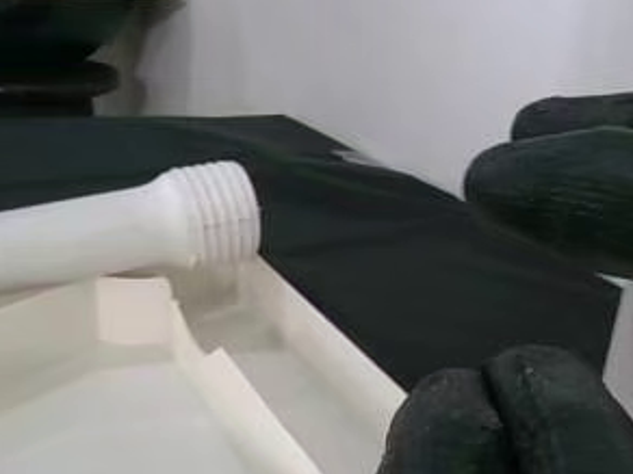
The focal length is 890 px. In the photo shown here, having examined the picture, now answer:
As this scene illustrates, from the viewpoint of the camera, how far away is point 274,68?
2.949 ft

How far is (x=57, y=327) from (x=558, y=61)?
14.63 inches

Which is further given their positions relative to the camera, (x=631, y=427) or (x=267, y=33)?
(x=267, y=33)

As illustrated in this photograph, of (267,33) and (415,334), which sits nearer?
(415,334)

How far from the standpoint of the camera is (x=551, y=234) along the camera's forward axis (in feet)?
0.493

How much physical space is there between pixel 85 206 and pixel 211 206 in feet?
0.174

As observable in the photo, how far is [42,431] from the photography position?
1.082 ft

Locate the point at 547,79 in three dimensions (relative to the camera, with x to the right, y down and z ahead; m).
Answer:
(0.159, -0.109, 0.593)

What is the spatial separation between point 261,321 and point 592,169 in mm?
292

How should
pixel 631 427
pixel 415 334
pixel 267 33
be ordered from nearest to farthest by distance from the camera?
pixel 631 427 → pixel 415 334 → pixel 267 33

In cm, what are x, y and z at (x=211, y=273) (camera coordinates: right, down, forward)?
(-4.7, 1.8, 42.1)

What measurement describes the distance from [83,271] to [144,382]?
0.057 m

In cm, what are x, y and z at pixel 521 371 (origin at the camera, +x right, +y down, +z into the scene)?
(2.0, 1.3, 8.2)

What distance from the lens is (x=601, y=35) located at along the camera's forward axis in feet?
1.801

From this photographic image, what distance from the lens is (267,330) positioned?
1.373 ft

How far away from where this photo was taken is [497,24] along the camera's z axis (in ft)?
2.082

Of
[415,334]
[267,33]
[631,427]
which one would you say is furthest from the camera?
[267,33]

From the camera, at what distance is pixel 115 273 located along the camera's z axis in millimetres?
403

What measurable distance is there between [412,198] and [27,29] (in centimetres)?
53.8

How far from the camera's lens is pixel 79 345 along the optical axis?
0.383m

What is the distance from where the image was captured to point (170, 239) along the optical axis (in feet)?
1.311
